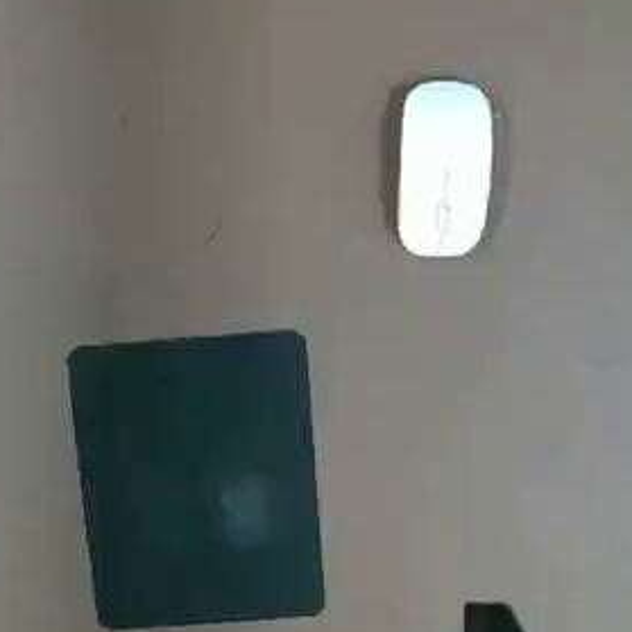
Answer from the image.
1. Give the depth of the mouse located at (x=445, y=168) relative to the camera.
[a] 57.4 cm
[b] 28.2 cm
[a]
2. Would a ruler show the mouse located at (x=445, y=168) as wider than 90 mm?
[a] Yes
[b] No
[b]
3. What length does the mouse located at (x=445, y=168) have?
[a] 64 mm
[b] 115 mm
[b]
